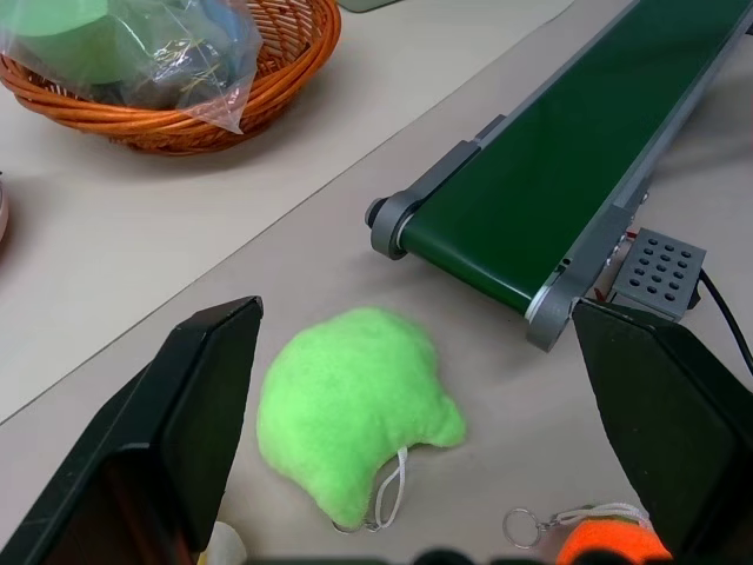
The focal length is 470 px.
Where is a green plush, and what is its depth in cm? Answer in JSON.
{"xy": [354, 412], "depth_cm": 20.7}
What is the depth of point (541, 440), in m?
0.239
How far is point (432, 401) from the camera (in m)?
0.218
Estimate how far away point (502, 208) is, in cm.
25.9
